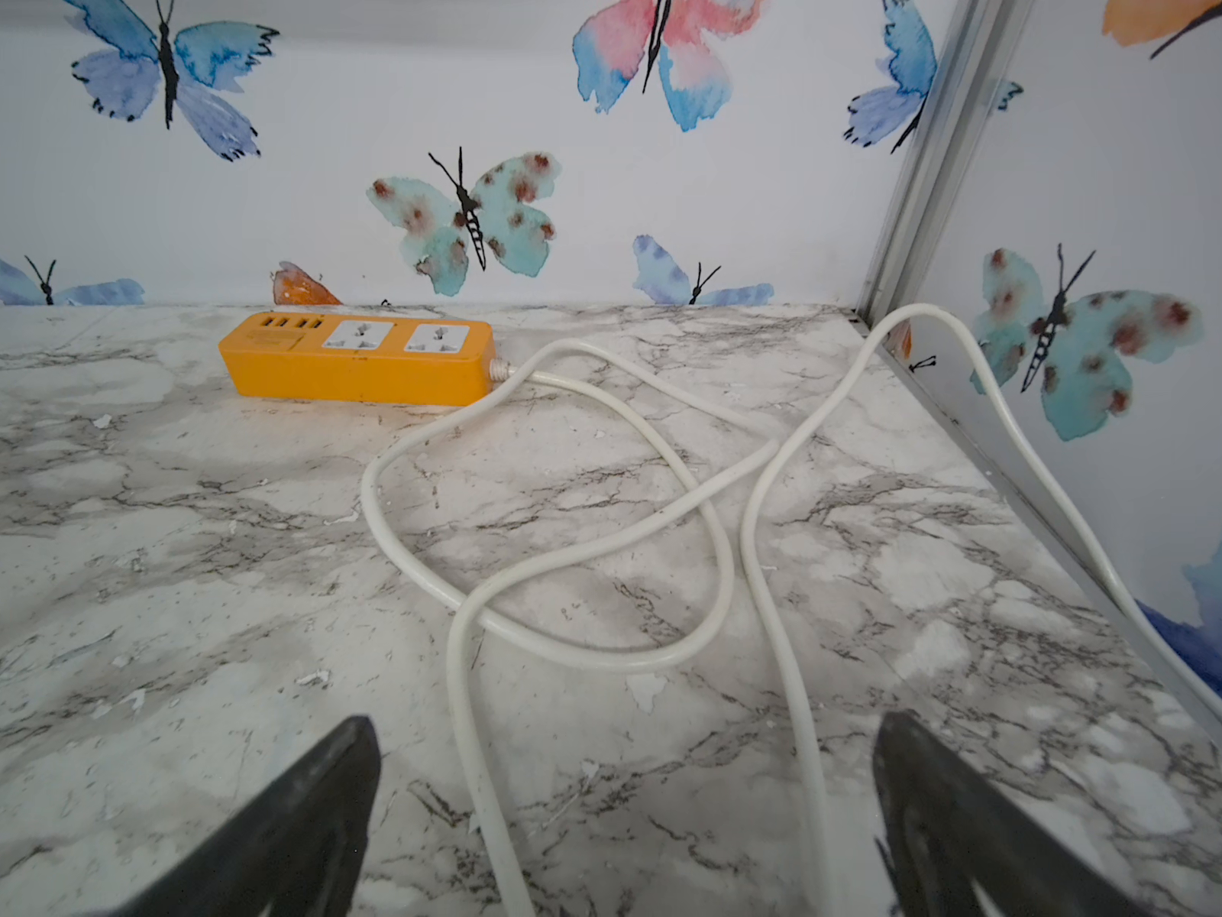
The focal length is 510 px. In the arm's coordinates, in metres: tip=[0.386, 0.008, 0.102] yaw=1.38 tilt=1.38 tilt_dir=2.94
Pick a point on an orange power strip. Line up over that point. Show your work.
Orange power strip: pixel (360, 358)
Spot straight below the gripper: (601, 903)
Offset right in the picture ≈ -0.152 m
Offset up in the picture ≈ 0.232 m
Picture right, in the arm's axes = (cos(yaw), sin(yaw)) = (cos(1.38), sin(1.38)) = (0.190, 0.982)
Picture up, in the arm's axes = (-sin(yaw), cos(yaw)) = (-0.982, 0.190)
Move = offset right · picture right + offset up · picture up = -0.152 · (0.190, 0.982) + 0.232 · (-0.982, 0.190) = (-0.257, -0.105) m
Goal = tip + move = (0.386, 0.008) + (-0.257, -0.105) = (0.129, -0.097) m
Length of the move = √((-0.257)² + (-0.105)²) = 0.278 m
Lined up already (within 0.02 m)? 0.278 ≥ 0.02, so no
